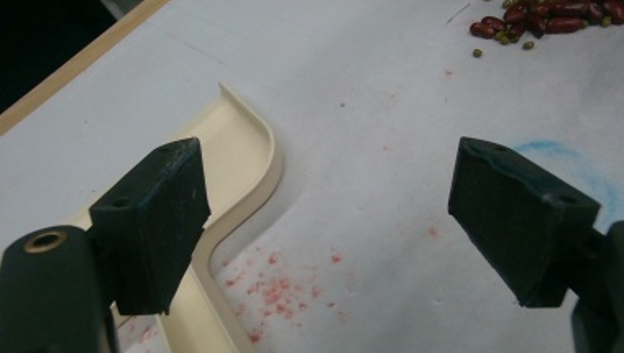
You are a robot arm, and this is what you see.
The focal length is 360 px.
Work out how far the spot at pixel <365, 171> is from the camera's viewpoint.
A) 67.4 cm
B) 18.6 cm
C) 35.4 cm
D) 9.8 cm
B
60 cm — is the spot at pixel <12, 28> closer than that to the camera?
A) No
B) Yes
A
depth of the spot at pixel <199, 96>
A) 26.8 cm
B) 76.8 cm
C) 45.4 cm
A
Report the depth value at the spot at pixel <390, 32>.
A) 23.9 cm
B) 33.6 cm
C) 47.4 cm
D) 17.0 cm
A
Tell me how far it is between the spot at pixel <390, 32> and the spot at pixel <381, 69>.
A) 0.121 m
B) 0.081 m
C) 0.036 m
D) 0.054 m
C
